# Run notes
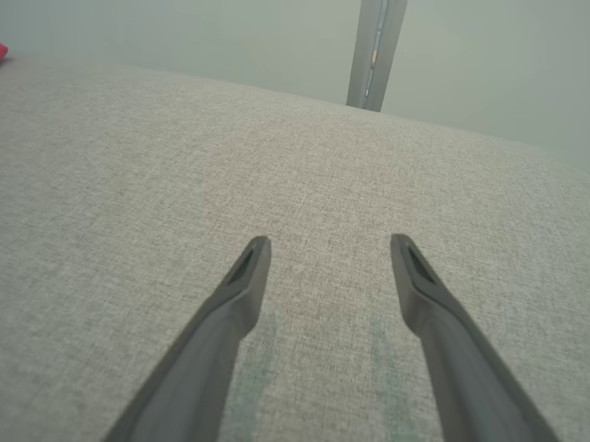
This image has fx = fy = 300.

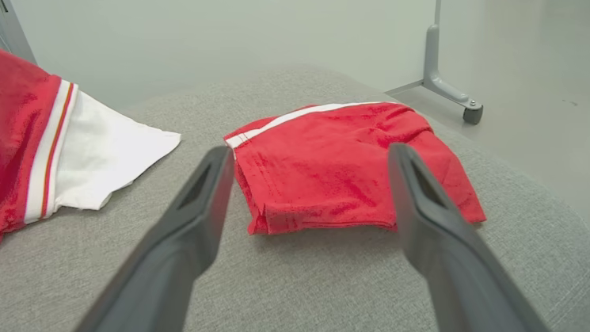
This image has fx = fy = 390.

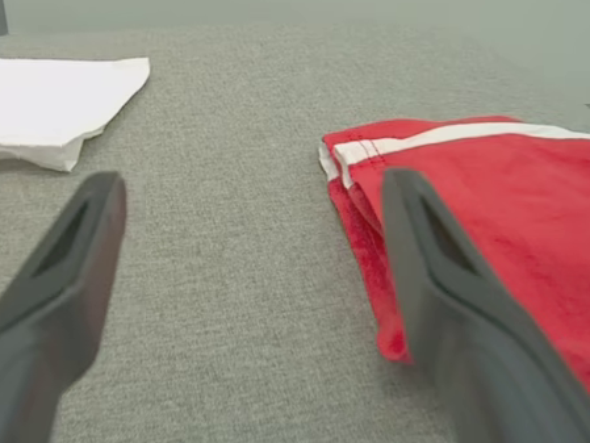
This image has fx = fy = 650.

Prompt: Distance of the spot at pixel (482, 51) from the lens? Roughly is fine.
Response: 50 cm.

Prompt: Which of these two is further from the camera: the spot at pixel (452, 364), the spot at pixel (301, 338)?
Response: The spot at pixel (301, 338).

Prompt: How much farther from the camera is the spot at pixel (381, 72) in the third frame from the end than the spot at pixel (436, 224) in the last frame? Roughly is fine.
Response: 47 cm.

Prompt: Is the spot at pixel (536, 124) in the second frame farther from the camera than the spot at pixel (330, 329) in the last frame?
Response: Yes.

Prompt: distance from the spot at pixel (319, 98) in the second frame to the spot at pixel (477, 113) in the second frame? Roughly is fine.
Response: 75 cm.

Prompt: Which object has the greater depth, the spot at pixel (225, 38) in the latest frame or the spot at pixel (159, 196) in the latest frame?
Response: The spot at pixel (225, 38) in the latest frame.

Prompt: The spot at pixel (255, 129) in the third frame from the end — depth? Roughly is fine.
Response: 25 cm.

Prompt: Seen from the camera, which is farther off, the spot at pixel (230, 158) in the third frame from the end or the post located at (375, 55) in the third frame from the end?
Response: The post located at (375, 55) in the third frame from the end.

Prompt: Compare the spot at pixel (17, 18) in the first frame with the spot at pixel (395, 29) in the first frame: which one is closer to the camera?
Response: The spot at pixel (395, 29) in the first frame.

